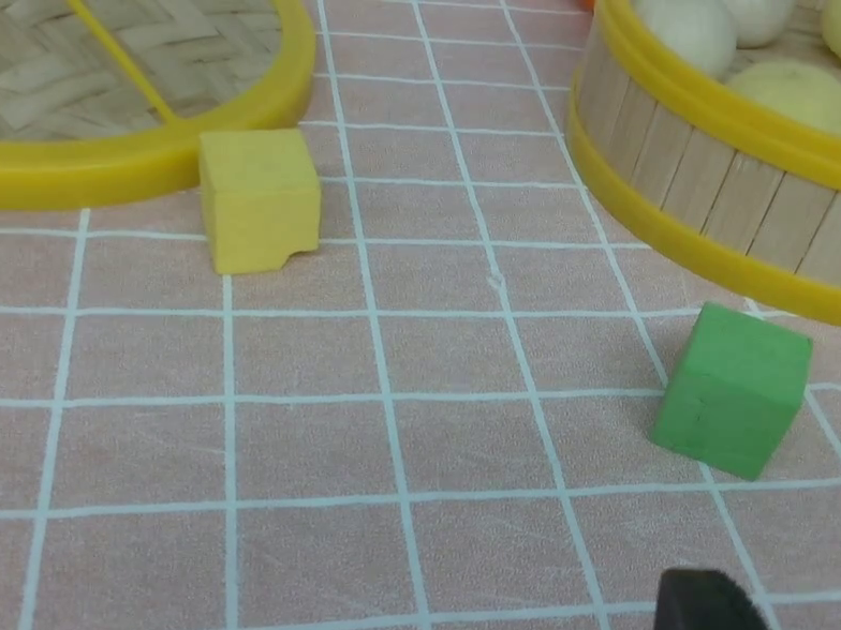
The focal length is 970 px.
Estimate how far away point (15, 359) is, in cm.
30.6
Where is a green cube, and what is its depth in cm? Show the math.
Pixel: (736, 391)
Edges: (708, 464), (762, 320)
Span in pixels = sqrt((762 - 708)**2 + (464 - 320)**2) = 154 px
Actual span ~ 5.1 cm
Distance from the camera = focal length * actual span / span in pixels = 970 * 5.1 / 154 = 32.1 cm
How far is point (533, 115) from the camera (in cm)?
46.9
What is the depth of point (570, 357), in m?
0.354
